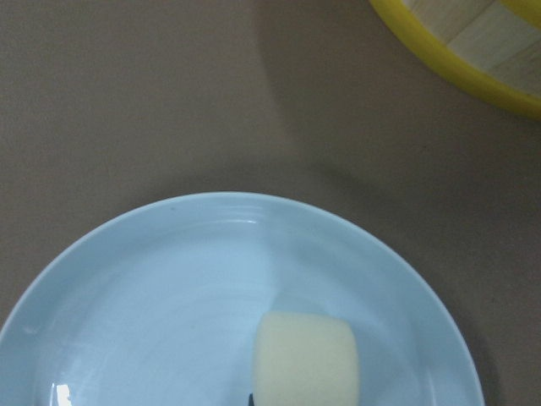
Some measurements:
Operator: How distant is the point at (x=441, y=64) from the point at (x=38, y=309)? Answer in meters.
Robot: about 0.175m
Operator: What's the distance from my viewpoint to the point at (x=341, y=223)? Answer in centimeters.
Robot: about 13.8cm
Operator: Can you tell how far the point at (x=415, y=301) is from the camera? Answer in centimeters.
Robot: about 14.2cm
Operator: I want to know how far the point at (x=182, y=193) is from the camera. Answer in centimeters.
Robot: about 15.9cm
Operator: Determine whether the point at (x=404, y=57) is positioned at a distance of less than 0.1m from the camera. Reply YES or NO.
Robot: NO
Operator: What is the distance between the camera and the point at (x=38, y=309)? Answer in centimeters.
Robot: about 14.2cm
